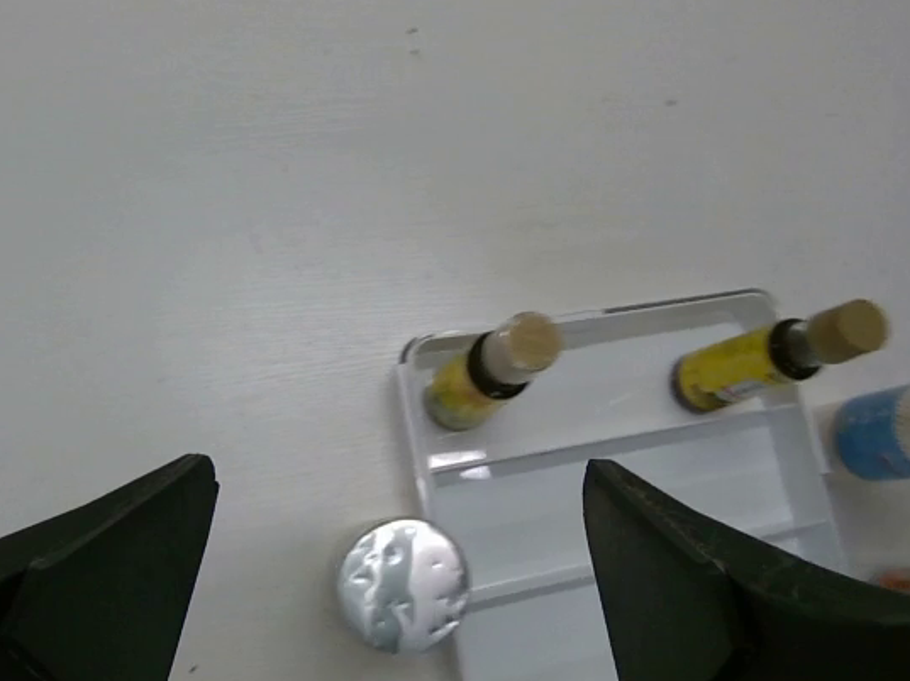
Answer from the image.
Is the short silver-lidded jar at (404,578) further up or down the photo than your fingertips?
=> In the photo, the short silver-lidded jar at (404,578) appears further down.
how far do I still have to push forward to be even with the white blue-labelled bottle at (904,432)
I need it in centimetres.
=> 15.6 cm forward.
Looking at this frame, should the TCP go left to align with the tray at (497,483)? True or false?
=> False
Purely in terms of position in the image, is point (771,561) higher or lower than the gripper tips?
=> In the image, point (771,561) appears lower than the gripper tips.
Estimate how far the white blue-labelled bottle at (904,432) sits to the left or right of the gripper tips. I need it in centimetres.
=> 29.8 cm right to line up with the white blue-labelled bottle at (904,432).
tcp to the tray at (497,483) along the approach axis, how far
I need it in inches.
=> About 6.1 in along the axis.
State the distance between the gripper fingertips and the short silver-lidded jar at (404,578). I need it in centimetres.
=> approx 14.5 cm
